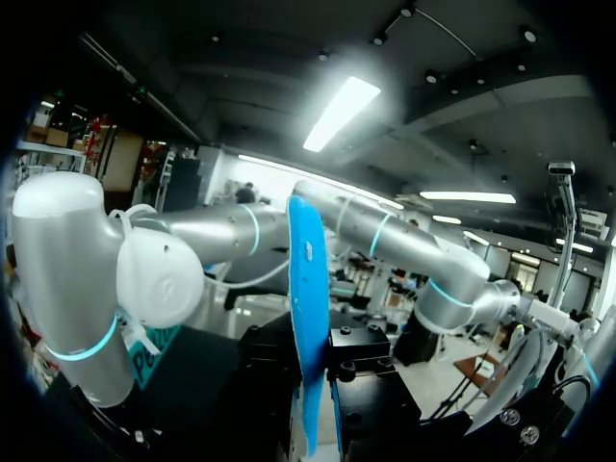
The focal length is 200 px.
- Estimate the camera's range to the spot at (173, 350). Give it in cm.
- 47.3 centimetres.
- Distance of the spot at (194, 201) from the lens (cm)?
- 151.2 centimetres.
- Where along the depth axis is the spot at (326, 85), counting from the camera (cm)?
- 212.8 centimetres.
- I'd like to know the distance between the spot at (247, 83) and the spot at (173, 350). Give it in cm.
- 353.0 centimetres.
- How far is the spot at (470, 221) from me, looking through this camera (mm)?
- 5081 millimetres.
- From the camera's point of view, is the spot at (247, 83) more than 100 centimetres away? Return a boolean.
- True
